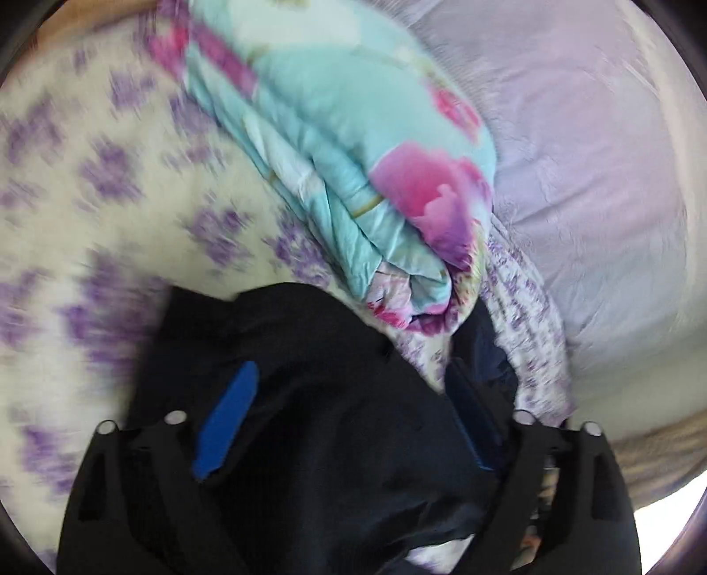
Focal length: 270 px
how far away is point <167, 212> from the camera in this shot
Approximately 13.3 centimeters.
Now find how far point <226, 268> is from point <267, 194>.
Approximately 6.8 centimeters.
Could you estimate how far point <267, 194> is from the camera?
Approximately 18.8 centimeters.
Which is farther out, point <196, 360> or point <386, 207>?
Point <386, 207>.
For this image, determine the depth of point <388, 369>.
Approximately 22.9 centimeters.
